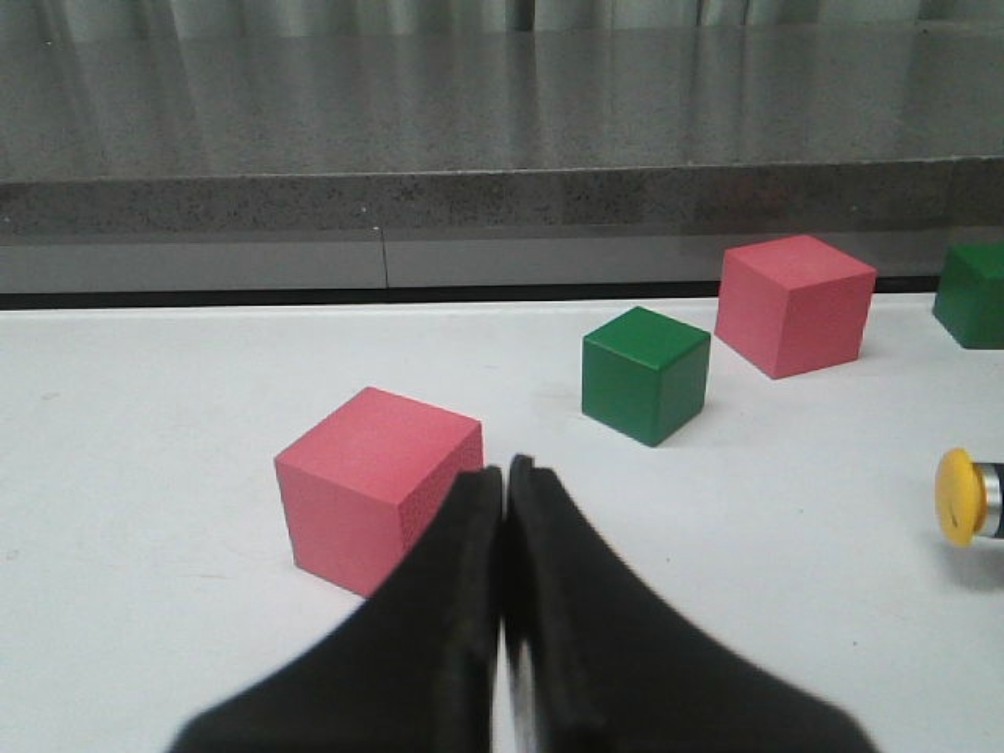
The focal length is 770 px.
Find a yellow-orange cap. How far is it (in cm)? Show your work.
Location: (960, 494)
Edges: (960, 449), (960, 545)
Span in pixels = 545 - 449 = 96 px
Actual span ≈ 3.7 cm
Depth = focal length × actual span / span in pixels = 770 × 3.7 / 96 = 29.7 cm
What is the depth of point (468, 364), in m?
0.484
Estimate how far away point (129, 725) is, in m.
0.277
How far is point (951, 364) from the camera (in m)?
0.460
